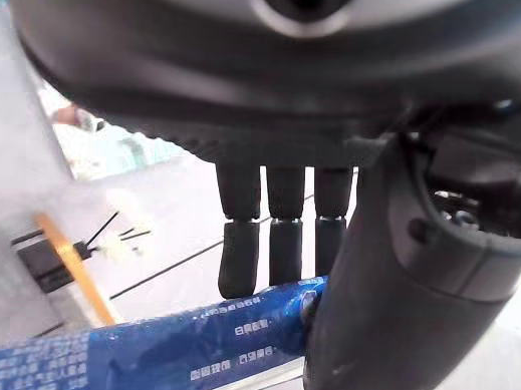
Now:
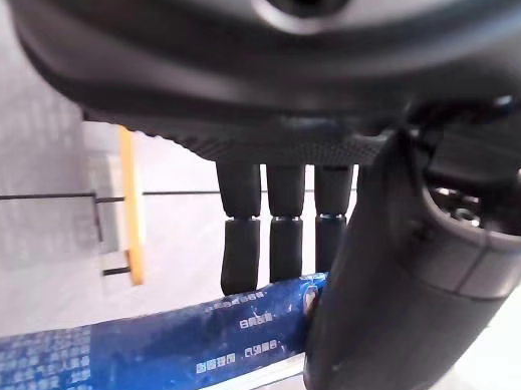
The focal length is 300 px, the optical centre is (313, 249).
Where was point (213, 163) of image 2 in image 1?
moved
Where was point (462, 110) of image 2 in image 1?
on the gripper
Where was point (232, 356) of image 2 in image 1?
on the gripper
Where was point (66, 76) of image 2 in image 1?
on the gripper
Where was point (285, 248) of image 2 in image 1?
on the gripper
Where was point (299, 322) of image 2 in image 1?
on the gripper
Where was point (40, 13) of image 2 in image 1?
on the gripper
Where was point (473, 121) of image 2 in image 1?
on the gripper
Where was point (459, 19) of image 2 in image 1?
on the gripper
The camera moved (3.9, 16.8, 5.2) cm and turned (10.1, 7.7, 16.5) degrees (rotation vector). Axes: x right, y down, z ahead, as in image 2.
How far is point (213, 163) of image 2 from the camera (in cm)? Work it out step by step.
Match in image 1: it moved, so can't triangulate
Depth by eye ≈ 4.9 cm
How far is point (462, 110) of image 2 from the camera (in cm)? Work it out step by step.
Match in image 1: it moves with the camera, so can't triangulate
Depth by eye ≈ 4.7 cm
